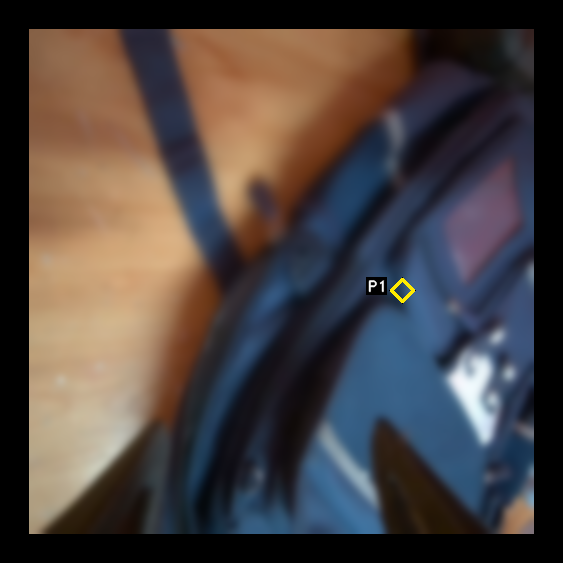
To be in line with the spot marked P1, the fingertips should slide 9.9 centimeters right.
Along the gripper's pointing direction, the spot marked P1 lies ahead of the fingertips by 11.3 centimeters.
